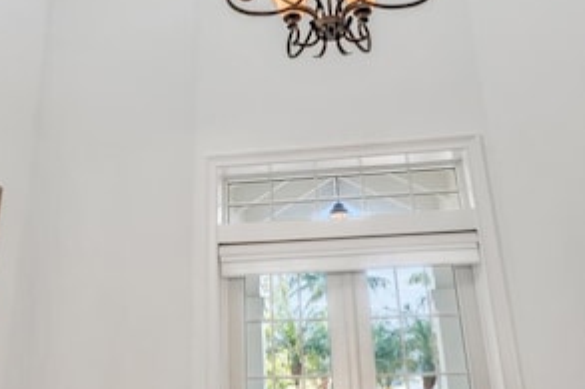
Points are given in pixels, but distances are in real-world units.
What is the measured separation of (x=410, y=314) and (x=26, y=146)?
2440 mm

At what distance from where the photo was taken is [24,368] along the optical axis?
8.81 ft

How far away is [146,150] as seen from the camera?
3.34 meters

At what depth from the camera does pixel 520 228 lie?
3258 mm

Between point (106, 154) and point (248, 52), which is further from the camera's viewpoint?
point (248, 52)

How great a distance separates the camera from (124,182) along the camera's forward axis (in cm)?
320

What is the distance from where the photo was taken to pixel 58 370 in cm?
276

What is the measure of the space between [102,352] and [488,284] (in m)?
2.16

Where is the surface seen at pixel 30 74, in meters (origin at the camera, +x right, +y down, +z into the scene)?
(-1.50, -0.69, 2.95)

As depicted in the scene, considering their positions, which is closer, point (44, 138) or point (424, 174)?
point (44, 138)

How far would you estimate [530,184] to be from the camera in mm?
3276

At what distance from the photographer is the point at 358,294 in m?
3.47

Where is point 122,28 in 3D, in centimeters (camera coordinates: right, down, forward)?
(-112, -109, 344)

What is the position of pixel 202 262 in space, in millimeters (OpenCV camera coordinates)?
(-564, 407, 3320)

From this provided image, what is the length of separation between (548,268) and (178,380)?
2105mm

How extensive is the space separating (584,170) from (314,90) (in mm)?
1605

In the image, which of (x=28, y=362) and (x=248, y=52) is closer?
(x=28, y=362)

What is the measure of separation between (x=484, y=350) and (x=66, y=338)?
2.34 m

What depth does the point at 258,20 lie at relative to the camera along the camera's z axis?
3838mm

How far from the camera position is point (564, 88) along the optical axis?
3.26 m

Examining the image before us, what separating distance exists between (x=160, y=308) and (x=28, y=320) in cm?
71
